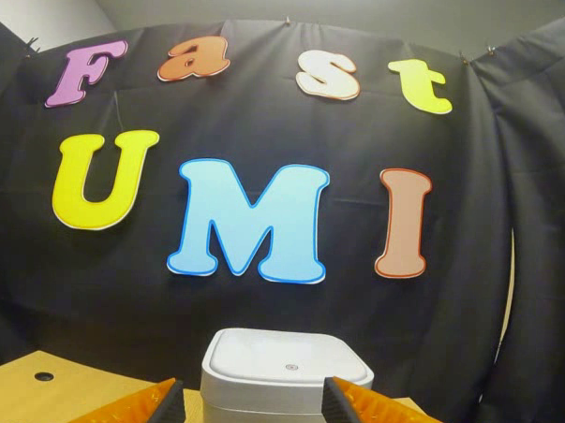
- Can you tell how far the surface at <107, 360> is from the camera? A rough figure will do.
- About 61 cm
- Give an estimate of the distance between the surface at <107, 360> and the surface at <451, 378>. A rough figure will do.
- About 98 cm
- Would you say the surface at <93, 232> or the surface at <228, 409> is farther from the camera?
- The surface at <93, 232>
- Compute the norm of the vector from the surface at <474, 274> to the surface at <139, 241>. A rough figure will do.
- About 87 cm
